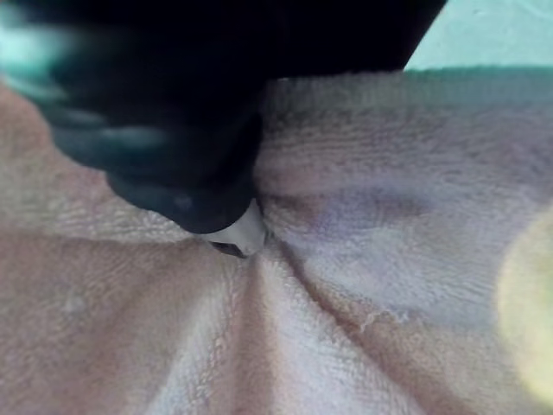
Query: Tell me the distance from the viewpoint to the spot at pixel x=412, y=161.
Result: 8.7 centimeters
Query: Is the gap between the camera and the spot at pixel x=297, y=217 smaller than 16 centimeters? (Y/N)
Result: Y
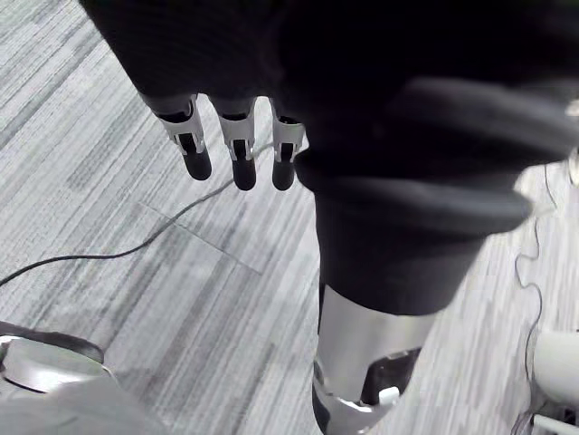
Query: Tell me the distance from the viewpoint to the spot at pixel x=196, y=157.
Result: 14.6 centimeters
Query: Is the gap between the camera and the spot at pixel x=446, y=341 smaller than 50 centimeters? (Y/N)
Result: N
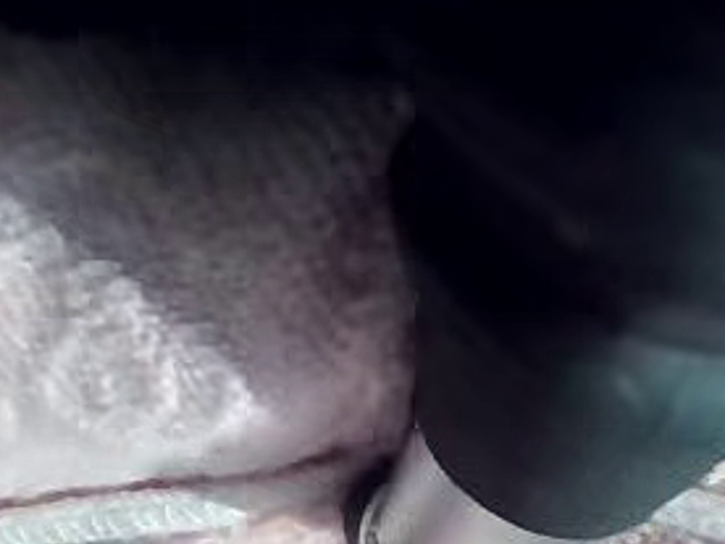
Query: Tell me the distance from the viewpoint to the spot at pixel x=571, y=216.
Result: 7.0 centimeters
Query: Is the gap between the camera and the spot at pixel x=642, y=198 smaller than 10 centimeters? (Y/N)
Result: Y
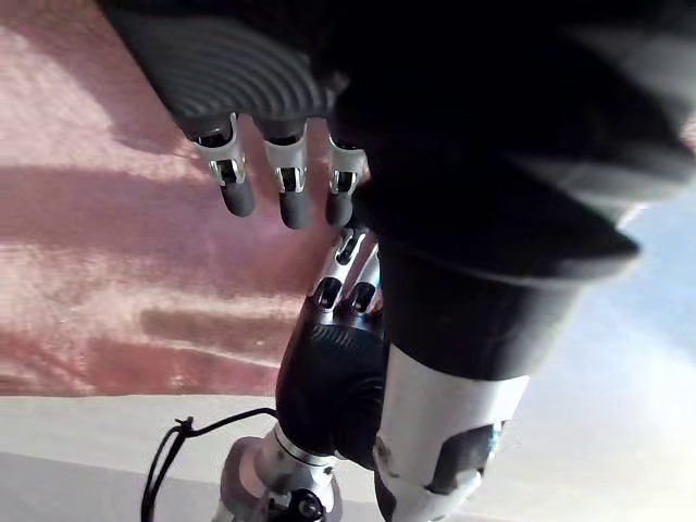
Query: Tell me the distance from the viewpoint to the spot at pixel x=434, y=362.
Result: 6.1 centimeters
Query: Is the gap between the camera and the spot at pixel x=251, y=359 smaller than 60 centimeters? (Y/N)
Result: Y
